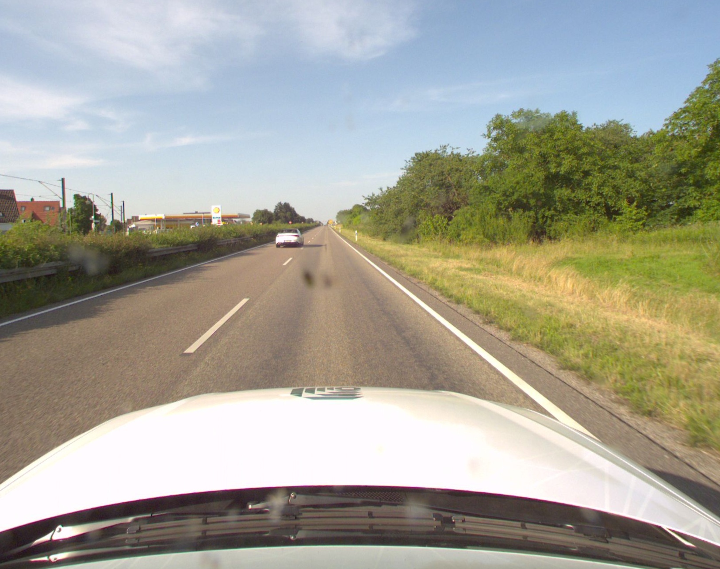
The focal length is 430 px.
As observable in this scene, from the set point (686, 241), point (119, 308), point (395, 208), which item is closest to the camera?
point (119, 308)

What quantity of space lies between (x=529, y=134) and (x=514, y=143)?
551 cm

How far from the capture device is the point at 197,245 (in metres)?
20.9

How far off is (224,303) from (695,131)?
32.7 metres

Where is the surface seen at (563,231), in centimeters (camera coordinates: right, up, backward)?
(1230, 335, -2745)

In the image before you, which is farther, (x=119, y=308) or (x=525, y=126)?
(x=525, y=126)

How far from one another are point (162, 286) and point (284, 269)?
476 cm

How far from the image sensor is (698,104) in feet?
85.3

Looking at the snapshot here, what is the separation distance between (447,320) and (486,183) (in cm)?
2604

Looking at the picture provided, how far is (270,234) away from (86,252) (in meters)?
37.8

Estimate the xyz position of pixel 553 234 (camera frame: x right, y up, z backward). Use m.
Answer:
(13.03, 3.48, -30.42)

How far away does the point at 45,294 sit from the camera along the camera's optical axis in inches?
341

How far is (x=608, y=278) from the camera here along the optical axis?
15.2 m

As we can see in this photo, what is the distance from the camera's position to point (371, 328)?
6.60 metres

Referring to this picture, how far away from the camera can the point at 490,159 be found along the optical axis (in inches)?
1348

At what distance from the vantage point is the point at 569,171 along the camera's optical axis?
31024 mm

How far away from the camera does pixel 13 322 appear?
6751 mm

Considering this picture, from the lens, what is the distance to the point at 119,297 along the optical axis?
369 inches

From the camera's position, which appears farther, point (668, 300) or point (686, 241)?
point (686, 241)

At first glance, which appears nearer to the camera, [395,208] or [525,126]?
[525,126]

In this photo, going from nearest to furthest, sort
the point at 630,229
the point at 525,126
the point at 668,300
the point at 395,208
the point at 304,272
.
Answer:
the point at 668,300 < the point at 304,272 < the point at 630,229 < the point at 525,126 < the point at 395,208

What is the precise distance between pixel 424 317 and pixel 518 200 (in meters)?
25.9

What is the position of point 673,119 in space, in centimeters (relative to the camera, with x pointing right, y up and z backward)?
(1964, 1042, -2794)
